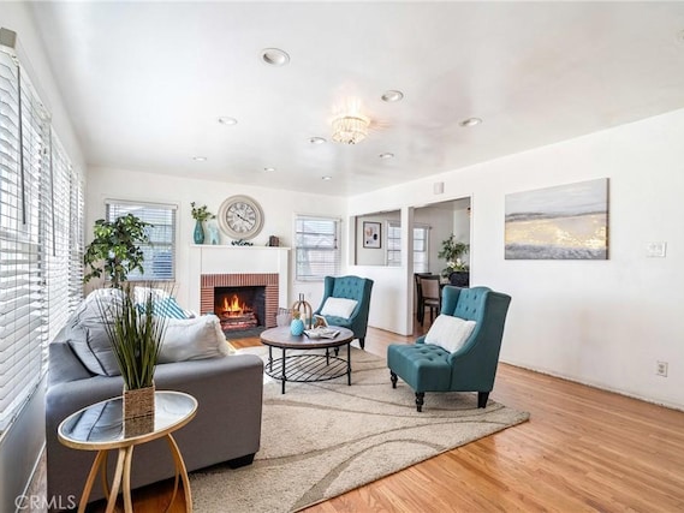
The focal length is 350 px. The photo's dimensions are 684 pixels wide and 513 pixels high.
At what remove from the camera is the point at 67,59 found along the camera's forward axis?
2231 mm

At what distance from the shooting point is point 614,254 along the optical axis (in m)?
3.29

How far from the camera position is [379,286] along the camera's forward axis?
629cm

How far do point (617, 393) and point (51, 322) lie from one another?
4634mm

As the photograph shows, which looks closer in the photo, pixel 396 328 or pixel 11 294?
pixel 11 294

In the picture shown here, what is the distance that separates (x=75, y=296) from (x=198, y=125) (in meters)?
2.19

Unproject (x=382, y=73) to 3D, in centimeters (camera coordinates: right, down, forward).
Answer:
(27, -121, 235)

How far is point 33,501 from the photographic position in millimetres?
1779

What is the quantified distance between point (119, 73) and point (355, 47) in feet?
5.30

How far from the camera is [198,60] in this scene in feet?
7.30

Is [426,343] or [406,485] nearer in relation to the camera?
[406,485]

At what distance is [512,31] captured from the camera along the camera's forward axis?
1914 mm

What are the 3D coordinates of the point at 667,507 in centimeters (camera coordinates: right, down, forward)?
(163, 126, 178)

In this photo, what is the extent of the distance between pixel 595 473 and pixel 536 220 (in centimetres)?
253

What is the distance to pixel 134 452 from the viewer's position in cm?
170

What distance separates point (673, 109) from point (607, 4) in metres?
1.85

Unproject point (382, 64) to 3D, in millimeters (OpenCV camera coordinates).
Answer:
(257, -1210, 2233)

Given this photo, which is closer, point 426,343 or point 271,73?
point 271,73

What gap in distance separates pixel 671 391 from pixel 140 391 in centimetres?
389

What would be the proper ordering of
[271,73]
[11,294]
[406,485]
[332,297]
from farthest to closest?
[332,297]
[271,73]
[406,485]
[11,294]

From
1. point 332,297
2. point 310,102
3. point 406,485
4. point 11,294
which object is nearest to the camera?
point 11,294

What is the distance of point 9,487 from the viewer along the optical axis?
5.16 feet

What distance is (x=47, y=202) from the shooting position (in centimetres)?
231
